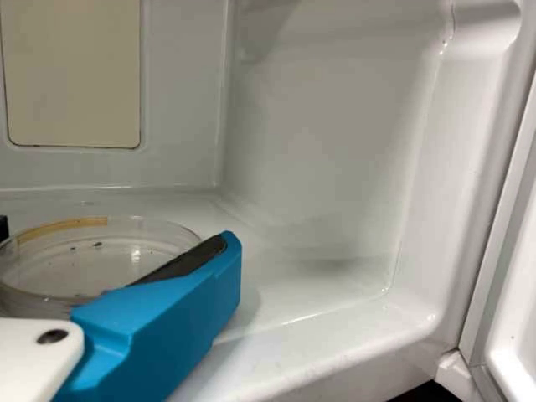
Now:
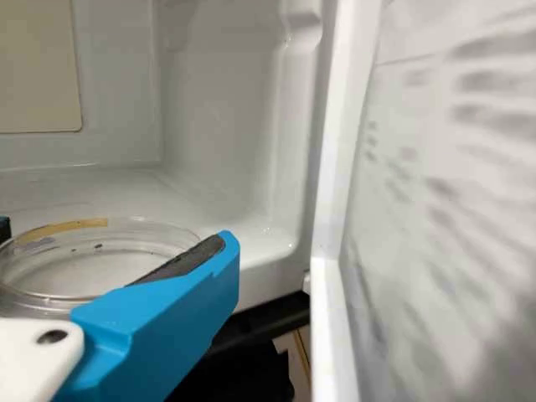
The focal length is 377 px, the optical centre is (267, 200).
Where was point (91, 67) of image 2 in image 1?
[155, 76]
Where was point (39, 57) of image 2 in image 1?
[98, 60]
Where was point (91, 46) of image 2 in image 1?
[157, 52]
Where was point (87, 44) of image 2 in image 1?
[153, 50]
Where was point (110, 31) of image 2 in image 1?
[179, 36]
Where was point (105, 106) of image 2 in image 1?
[165, 122]
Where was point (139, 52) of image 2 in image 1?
[208, 62]
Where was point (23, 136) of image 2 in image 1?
[70, 150]
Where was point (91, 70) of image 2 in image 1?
[154, 80]
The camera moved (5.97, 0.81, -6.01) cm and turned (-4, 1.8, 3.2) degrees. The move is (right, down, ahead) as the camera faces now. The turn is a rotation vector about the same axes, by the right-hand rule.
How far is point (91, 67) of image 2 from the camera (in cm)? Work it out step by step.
Same point in image 1: (155, 76)
Lens distortion: small
Without the rotation = (155, 76) rotated by (4, -1.8, -3.2) degrees = (131, 52)
Shift in x = 131 − 91 = 40 px
Pixels from centre = 131 − 267 = -136 px
Depth = (focal length × move right − pixels from centre × move ahead) ÷ shift = (377 × 5.97 − (-136) × (-6.01)) ÷ 40 = (2250.69 − 817.36) ÷ 40 = 1433.33 ÷ 40 = 35.8 cm
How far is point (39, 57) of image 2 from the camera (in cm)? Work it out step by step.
Same point in image 1: (98, 60)
Lens distortion: small
Without the rotation = (98, 60) rotated by (4, -1.8, -3.2) degrees = (70, 37)
Shift in x = 70 − 39 = 31 px
Pixels from centre = 70 − 267 = -197 px
Depth = (focal length × move right − pixels from centre × move ahead) ÷ shift = (377 × 5.97 − (-197) × (-6.01)) ÷ 31 = (2250.69 − 1183.97) ÷ 31 = 1066.72 ÷ 31 = 34.4 cm
